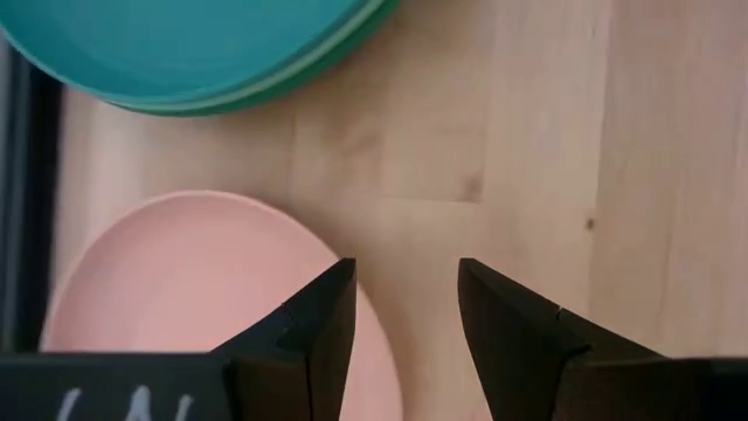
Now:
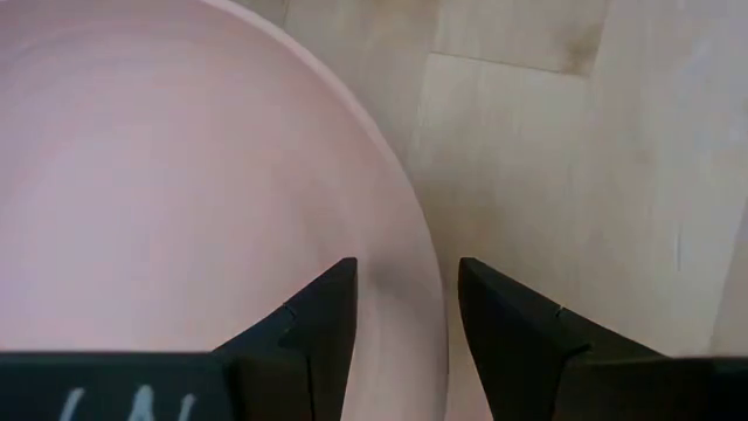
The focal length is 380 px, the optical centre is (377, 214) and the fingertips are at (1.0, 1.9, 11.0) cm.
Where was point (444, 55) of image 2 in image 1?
[390, 197]
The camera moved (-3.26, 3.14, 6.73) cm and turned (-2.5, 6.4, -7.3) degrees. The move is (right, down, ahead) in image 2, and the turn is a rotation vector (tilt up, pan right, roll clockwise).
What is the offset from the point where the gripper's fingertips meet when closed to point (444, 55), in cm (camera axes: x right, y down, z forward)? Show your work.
Match in image 1: (390, 197)
Lens distortion: small
With the camera's turn undone = (390, 197) rotated by (2.5, -6.4, 7.3) degrees = (351, 179)
Disparity in y = 179 - 55 = 124 px
Pixels from centre = 179 - 214 = -35 px
Depth = (focal length * move down - pixels from centre * move ahead) / disparity = (380 * 3.14 - (-35) * 6.73) / 124 = (1193.2 - (-235.55)) / 124 = 1428.75 / 124 = 11.5 cm
Right of the camera = (x - centre x) * depth / focal length = (444 - 377) * 11.5 / 380 = 2.0 cm
Down from the camera = (y - centre y) * depth / focal length = (55 - 214) * 11.5 / 380 = -4.8 cm
From the fingertips = (right, down, depth) - fingertips = (2.0, -4.8, 11.5) - (1.0, 1.9, 11.0) = (1.0, -6.7, 0.5) cm
Between the fingers? no
